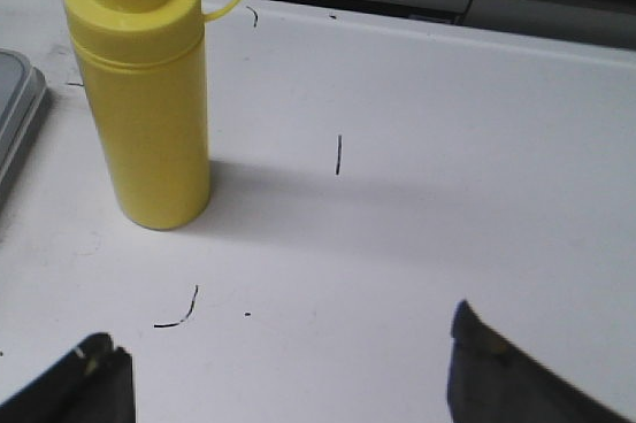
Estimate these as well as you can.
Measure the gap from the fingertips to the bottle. 0.181m.
